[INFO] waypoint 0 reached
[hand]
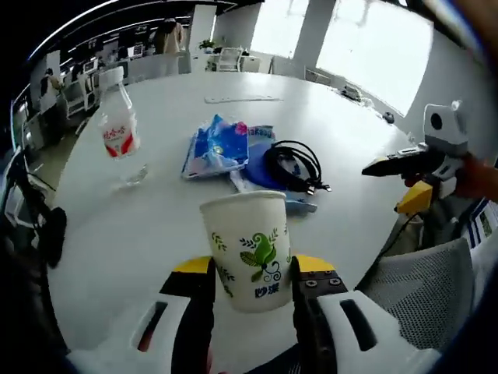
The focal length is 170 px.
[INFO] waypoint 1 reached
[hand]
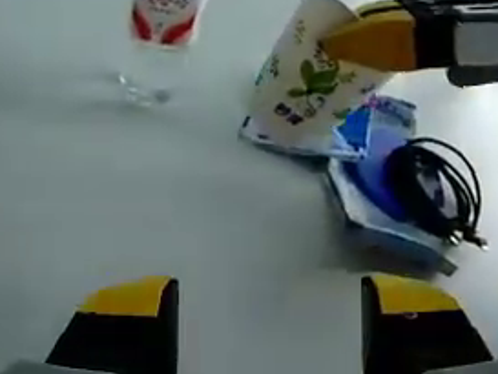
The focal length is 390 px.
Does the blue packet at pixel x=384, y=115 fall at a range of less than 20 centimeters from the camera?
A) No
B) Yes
A
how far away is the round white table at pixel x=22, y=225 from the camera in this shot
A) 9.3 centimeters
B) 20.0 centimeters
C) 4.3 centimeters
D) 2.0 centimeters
B
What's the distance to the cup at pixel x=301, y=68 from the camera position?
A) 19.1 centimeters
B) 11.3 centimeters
A
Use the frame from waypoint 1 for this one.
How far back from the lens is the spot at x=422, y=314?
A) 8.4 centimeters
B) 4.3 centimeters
A
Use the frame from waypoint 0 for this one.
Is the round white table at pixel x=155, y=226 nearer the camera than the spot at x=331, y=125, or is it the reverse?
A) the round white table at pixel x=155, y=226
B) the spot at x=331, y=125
A
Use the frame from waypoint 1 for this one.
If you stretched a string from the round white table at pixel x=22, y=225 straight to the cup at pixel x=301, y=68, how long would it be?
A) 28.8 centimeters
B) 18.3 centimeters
B
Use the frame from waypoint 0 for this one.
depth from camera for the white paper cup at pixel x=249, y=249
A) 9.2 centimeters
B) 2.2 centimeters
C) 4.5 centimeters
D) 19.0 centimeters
A
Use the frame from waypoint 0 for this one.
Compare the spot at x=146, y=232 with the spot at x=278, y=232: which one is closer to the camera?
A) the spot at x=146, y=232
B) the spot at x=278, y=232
B
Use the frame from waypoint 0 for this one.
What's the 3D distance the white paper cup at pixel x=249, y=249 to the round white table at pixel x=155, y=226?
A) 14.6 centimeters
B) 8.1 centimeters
A
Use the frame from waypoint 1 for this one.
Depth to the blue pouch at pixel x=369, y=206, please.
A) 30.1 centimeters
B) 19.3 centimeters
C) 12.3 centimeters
A
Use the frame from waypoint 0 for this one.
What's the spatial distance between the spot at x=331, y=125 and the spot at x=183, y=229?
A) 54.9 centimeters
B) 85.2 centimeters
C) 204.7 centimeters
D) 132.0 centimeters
A
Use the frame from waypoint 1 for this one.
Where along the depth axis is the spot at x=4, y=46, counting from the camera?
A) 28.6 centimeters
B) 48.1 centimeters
A
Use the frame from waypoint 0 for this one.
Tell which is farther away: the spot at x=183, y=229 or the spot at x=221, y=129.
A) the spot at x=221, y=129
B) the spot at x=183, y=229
A
